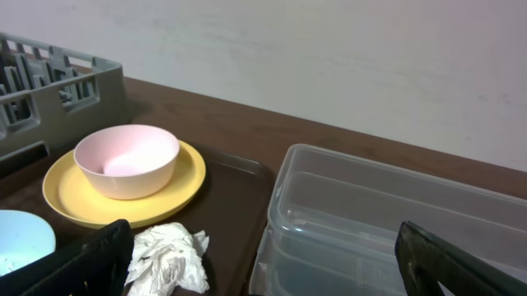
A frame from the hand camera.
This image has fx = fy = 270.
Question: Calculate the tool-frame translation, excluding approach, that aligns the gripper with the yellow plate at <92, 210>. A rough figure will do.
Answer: Left: 19 centimeters; down: 11 centimeters.

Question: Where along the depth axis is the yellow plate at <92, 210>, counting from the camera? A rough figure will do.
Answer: 29 centimeters.

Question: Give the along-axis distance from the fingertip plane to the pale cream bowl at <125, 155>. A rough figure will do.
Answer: 25 centimeters.

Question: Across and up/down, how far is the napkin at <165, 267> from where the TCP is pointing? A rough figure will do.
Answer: Left: 8 centimeters; down: 12 centimeters.

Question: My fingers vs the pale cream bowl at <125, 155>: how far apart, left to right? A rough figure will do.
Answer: Left: 19 centimeters.

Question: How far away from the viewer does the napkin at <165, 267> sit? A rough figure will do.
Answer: 23 centimeters.

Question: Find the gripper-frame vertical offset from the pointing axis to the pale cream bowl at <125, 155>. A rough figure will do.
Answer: Down: 9 centimeters.

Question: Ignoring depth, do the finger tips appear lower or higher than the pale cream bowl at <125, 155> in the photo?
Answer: Lower.

